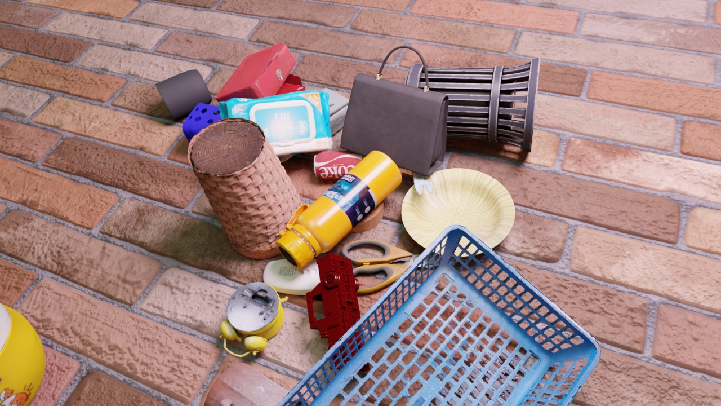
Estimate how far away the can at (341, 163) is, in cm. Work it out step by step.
Edge pixels: (313, 158), (362, 158)
Physical size across the line of sight: about 9.1 cm
Size in pixels = 362 - 313 = 49 px
Focal length: about 520 px
Depth = focal length * physical size / size in pixels = 520 * 9.1 / 49 = 96.6 cm
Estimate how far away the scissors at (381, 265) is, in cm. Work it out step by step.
Edge pixels: (342, 254), (412, 254)
Physical size across the line of sight: about 11.4 cm
Size in pixels = 412 - 342 = 70 px
Depth = focal length * physical size / size in pixels = 520 * 11.4 / 70 = 84.7 cm
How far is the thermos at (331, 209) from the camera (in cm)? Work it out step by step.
Edge pixels: (283, 256), (391, 159)
Physical size across the line of sight: about 24.2 cm
Size in pixels = sqrt((391 - 283)^2 + (256 - 159)^2) = 145 px
Depth = focal length * physical size / size in pixels = 520 * 24.2 / 145 = 86.8 cm
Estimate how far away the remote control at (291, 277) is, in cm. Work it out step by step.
Edge pixels: (262, 275), (320, 280)
Physical size across the line of sight: about 9.4 cm
Size in pixels = sqrt((320 - 262)^2 + (280 - 275)^2) = 58 px
Depth = focal length * physical size / size in pixels = 520 * 9.4 / 58 = 84.3 cm
